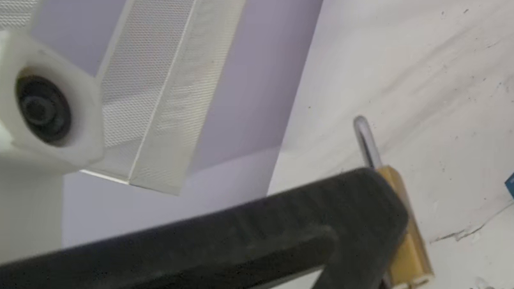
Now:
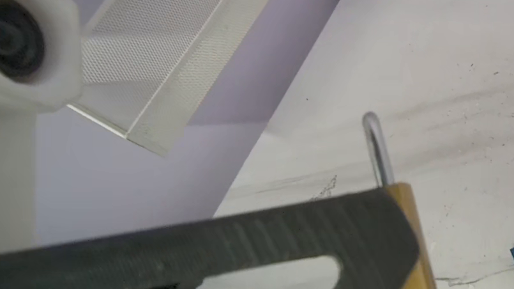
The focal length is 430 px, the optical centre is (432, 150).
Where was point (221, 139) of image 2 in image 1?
[244, 169]
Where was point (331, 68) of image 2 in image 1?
[324, 70]
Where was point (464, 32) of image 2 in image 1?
out of view
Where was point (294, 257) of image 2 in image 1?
moved
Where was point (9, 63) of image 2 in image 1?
moved
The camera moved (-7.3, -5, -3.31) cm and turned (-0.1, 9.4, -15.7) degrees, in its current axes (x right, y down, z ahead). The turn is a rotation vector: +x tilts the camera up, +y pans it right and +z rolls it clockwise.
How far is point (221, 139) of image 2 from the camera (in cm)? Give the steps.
Match in image 1: (244, 169)
Lens distortion: small
With the camera's turn undone = (244, 169) rotated by (0.1, -9.4, 15.7) degrees = (156, 103)
Shift in x = 156 − 221 = -65 px
Pixels from centre = 156 − 432 = -276 px
Depth = (focal length × move right − pixels from centre × move ahead) ÷ shift = (430 × (-7.3) − (-276) × (-3.31)) ÷ (-65) = (-3139 − 913.56) ÷ (-65) = -4052.56 ÷ (-65) = 62.3 cm
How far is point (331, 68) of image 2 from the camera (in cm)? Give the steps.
Match in image 1: (324, 70)
Lens distortion: small, but non-square pixels can throw off triangulation
Depth by eye ≈ 62.0 cm
